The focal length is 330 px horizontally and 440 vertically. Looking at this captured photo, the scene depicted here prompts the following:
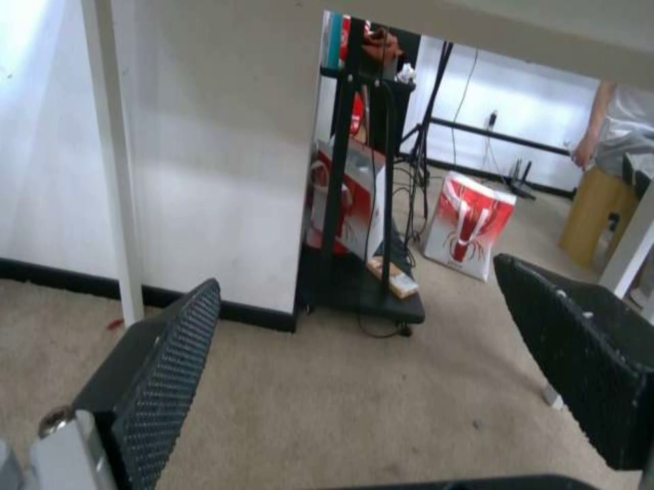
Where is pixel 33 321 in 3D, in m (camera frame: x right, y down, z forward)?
(-0.750, 0.127, 0.834)

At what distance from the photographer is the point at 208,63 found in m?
0.733

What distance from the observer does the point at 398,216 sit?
180.2cm

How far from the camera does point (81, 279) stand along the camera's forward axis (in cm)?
92.0

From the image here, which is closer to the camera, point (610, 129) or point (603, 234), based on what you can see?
point (610, 129)

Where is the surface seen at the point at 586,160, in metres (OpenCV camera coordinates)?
(1.486, -0.411, 1.908)

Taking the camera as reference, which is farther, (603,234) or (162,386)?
(603,234)

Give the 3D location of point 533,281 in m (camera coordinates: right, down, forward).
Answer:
(0.059, 0.006, 0.096)

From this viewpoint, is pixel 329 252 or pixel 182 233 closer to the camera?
pixel 182 233

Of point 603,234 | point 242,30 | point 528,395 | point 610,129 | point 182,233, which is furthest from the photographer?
point 603,234

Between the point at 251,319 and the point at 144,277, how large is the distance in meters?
0.308

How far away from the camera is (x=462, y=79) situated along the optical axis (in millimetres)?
2682

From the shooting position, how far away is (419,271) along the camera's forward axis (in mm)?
1426

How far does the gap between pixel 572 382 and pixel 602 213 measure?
2.207 m

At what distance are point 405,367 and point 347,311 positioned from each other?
238mm

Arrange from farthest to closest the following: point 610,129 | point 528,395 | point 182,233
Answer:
point 610,129 → point 528,395 → point 182,233

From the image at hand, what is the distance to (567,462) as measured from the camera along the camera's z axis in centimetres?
82.5

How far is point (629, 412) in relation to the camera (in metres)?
0.067

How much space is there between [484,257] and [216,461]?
3.979 ft

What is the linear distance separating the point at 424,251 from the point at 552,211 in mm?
1685

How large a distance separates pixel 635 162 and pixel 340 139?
1448mm

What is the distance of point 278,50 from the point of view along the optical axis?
28.68 inches

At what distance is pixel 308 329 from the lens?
3.320 feet
